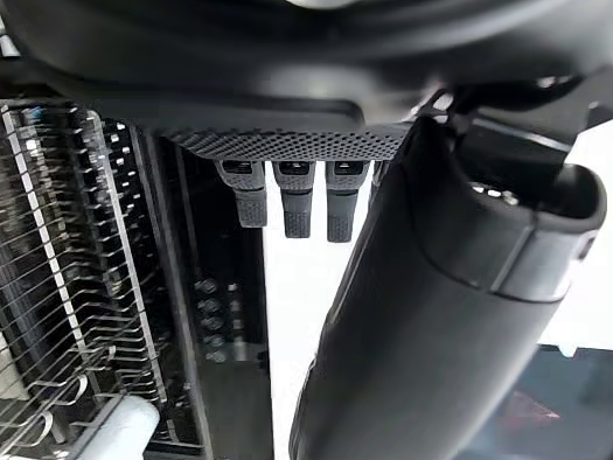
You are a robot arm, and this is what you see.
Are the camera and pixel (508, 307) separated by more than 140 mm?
Nope.

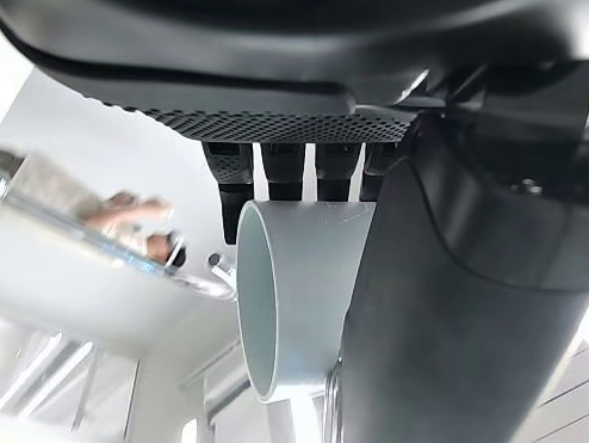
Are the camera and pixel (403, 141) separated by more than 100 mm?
Nope.

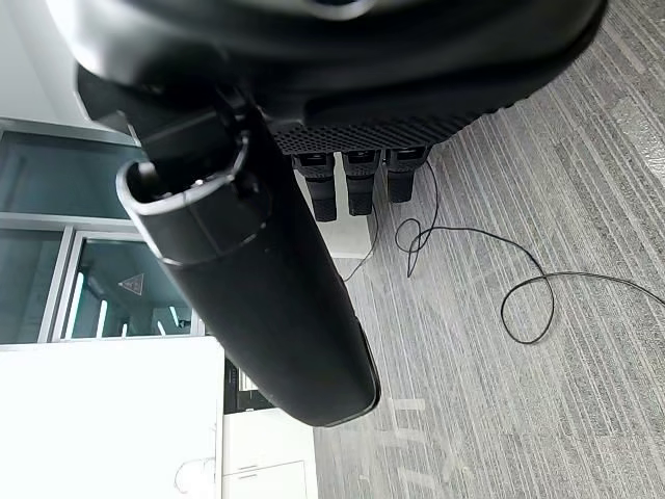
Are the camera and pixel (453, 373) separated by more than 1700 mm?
Nope.

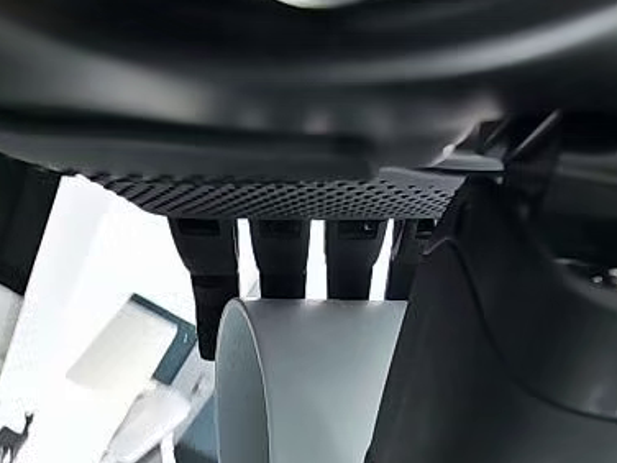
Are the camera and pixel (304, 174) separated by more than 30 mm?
Yep.

